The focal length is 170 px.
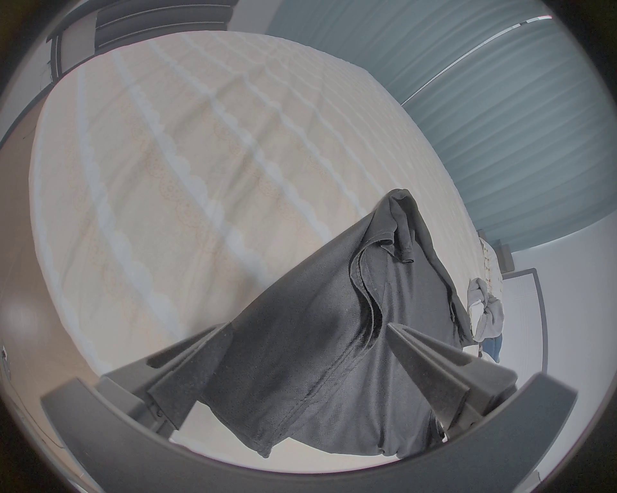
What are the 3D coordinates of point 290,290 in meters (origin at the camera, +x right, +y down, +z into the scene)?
(-0.014, 0.037, 0.133)

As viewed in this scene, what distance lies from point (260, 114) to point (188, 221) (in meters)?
0.163

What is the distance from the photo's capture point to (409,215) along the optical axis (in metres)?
0.246

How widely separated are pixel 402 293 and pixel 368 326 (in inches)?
3.33

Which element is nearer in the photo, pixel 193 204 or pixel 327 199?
pixel 193 204

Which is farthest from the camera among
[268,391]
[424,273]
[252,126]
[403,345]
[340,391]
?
[424,273]

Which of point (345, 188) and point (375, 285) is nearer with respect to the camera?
point (375, 285)

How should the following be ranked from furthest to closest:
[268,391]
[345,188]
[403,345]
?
[345,188] → [268,391] → [403,345]

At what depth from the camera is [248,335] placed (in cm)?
10.7

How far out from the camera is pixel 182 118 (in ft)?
0.392

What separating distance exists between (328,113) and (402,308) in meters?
0.340

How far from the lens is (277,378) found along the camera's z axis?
0.106 m

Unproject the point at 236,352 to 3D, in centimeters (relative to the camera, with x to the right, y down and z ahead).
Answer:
(-5.0, 7.5, 9.9)

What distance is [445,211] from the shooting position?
455mm

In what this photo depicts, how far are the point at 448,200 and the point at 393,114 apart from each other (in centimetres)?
41.8

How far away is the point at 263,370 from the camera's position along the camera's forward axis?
0.341 ft

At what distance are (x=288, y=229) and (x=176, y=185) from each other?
10.3cm

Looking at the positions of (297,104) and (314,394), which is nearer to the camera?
(314,394)

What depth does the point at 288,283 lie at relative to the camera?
134 millimetres

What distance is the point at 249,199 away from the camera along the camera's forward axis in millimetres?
140

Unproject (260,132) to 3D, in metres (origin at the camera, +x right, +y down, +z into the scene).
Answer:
(-0.055, -0.130, 0.165)

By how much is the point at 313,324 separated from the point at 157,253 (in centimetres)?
13.4

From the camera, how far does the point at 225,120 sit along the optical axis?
14.6cm
